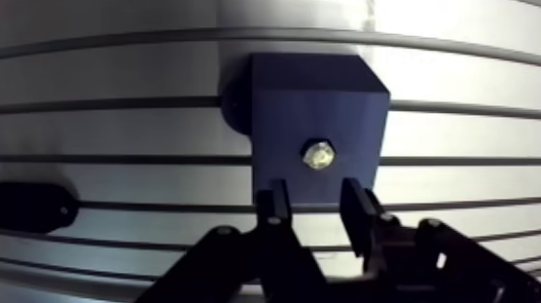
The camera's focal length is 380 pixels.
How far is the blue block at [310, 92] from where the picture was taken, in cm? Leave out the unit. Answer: 19.1
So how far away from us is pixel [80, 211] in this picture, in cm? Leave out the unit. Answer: 31.8
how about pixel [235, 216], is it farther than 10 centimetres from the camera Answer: Yes.
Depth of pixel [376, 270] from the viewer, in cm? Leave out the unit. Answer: 11.8
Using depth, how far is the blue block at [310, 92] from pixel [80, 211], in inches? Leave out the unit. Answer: 9.9
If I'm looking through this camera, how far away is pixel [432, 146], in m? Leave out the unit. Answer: 0.290
